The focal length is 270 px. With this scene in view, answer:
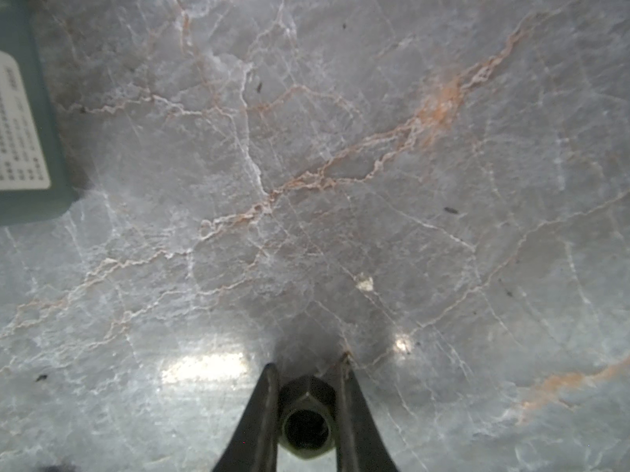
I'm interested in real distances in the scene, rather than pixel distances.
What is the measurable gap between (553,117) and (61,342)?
18.6 cm

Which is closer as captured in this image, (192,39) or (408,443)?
(192,39)

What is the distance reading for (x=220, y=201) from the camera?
0.295 feet

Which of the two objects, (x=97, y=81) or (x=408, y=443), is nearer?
(x=97, y=81)

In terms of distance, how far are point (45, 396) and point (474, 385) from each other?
0.164 meters

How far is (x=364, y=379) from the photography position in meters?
0.100

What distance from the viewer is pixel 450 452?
105mm

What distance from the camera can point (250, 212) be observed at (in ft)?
0.297

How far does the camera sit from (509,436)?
0.103 m

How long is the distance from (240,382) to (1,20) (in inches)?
4.96

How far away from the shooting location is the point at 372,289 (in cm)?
9.5

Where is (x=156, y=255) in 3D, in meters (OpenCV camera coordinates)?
(-0.057, 0.006, 0.093)

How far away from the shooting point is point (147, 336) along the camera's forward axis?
98 millimetres

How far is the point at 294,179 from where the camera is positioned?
0.291ft

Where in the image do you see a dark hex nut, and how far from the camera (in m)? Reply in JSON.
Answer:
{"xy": [306, 425], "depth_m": 0.091}

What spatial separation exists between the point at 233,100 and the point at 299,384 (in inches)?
3.63

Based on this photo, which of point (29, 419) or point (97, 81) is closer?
point (97, 81)

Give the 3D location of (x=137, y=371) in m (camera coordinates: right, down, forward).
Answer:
(-0.068, 0.048, 0.101)
